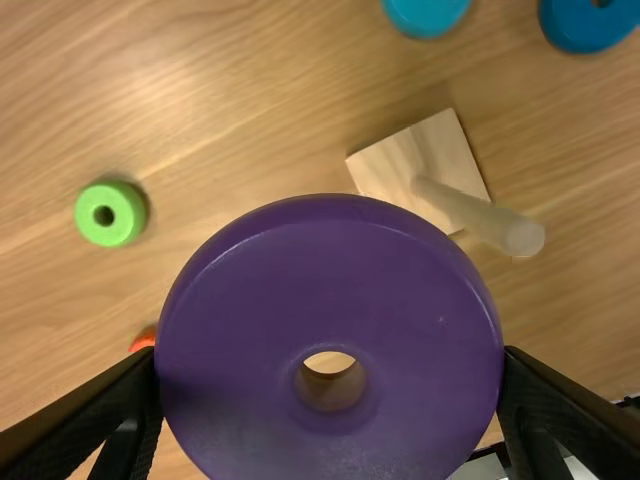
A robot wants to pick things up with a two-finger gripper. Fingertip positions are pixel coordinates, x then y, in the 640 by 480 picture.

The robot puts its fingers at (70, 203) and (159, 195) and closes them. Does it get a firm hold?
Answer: Yes

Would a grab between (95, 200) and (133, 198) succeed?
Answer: No

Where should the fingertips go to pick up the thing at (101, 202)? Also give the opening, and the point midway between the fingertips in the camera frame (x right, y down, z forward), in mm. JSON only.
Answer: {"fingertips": [[101, 169], [133, 254]], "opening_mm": 72, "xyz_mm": [-166, -20, 313]}

